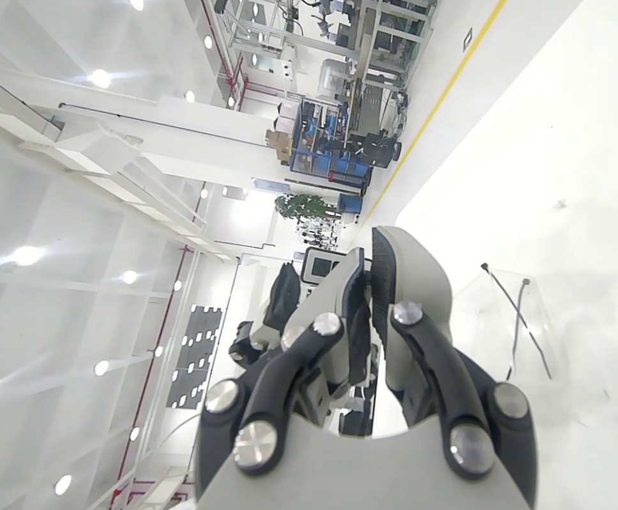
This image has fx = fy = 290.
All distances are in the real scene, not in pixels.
Please compute the straight-line distance between pixel <514, 202> and pixel <108, 119>. Round it. Use a full sentence.
Taking depth into account, pixel <514, 202> and pixel <108, 119> are 7.6 m apart.
How much distance lies between pixel <150, 147> and pixel <387, 119>, point to point? Round it. Use a full sentence.
Between pixel <150, 147> and pixel <387, 119>, the distance is 4.6 m.
What's the depth of pixel <396, 6> in this frame? Round it. Use a full sentence.
From the lens, pixel <396, 6> is about 3.1 m away.
Say which is nearer to the lens: pixel <514, 202> or pixel <47, 295>. Use a full sentence.
Comparing how far pixel <514, 202> and pixel <47, 295> are from the camera, the nearer is pixel <514, 202>.
